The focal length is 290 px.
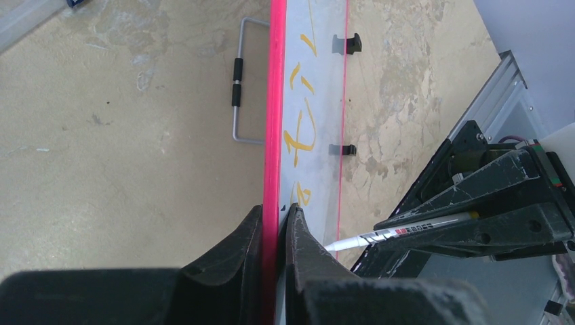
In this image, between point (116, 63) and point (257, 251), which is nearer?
point (257, 251)

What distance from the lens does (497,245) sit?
196mm

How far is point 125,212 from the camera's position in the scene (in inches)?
11.99

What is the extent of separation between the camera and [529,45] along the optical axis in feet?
1.872

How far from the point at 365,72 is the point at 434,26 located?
186 mm

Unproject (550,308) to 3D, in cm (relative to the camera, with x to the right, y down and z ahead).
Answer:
(59.8, 33.2, 66.8)

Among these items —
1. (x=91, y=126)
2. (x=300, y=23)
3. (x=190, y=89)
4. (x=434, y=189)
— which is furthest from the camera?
(x=434, y=189)

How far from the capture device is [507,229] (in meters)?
0.190

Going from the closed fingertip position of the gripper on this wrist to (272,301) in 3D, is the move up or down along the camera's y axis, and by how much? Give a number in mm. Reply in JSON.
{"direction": "down", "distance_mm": 27}

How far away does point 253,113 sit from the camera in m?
0.364

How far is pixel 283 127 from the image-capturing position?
0.122 m

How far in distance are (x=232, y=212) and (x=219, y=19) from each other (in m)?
0.232

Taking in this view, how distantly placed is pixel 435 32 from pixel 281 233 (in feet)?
1.756

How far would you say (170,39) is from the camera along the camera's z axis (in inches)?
12.63

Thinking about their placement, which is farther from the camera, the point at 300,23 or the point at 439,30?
the point at 439,30

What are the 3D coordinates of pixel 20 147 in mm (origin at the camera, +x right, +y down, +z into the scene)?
(-252, -16, 266)

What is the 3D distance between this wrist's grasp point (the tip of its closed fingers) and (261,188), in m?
0.224

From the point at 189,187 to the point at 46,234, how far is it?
13.7 cm

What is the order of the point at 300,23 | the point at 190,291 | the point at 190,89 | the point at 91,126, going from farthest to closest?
the point at 190,89 > the point at 91,126 > the point at 300,23 > the point at 190,291

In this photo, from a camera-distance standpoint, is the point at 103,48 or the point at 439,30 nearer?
the point at 103,48

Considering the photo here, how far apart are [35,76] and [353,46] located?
36.9 centimetres

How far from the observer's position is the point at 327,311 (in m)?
0.033

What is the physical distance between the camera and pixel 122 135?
302 mm

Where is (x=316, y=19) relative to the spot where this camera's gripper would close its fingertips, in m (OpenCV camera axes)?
(0.023, -0.116, 0.034)

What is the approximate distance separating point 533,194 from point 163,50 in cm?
35.7

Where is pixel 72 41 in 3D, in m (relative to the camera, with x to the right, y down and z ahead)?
(-0.215, -0.121, 0.282)

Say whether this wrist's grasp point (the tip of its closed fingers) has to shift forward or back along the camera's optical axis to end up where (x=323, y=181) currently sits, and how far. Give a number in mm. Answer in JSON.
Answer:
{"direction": "forward", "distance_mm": 80}
